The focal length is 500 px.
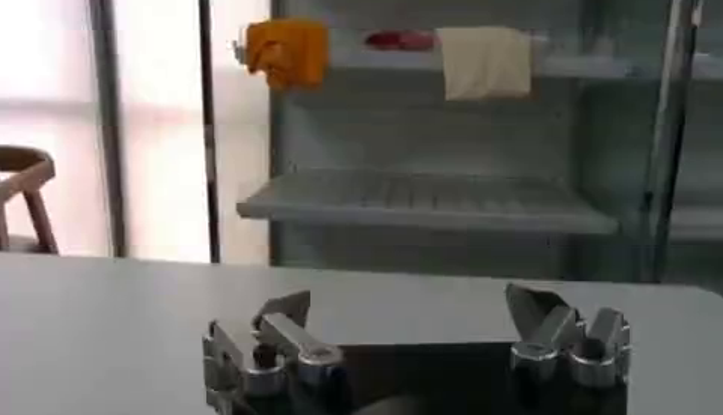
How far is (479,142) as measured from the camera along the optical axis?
1476 mm

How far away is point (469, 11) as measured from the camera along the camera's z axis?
1.42 meters

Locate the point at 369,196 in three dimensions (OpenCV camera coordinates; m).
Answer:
(0.024, -0.029, 1.288)

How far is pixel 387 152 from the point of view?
152.2 cm

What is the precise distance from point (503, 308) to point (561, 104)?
1056 mm

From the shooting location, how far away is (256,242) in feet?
5.62

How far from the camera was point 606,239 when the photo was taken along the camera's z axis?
125.3cm

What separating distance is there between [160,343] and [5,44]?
193.6cm

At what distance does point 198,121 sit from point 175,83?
0.15 m

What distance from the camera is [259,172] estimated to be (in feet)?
5.72

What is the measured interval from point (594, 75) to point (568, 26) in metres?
0.40

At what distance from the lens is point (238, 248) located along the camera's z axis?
1.75m

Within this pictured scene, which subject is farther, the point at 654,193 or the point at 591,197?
the point at 591,197

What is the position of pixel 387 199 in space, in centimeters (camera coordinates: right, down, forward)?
(7.0, -2.1, 127.5)

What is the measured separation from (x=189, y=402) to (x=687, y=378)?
418mm

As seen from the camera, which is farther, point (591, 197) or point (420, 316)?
point (591, 197)

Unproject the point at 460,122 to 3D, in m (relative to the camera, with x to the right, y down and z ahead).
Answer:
(0.297, -0.254, 1.469)

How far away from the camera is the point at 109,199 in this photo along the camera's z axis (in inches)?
76.54

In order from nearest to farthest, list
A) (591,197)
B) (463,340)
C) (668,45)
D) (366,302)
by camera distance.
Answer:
(463,340), (366,302), (668,45), (591,197)

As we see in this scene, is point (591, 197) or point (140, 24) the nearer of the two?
point (591, 197)

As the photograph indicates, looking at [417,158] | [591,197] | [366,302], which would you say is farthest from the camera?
[417,158]

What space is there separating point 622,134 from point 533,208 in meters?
0.31

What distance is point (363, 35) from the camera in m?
1.39
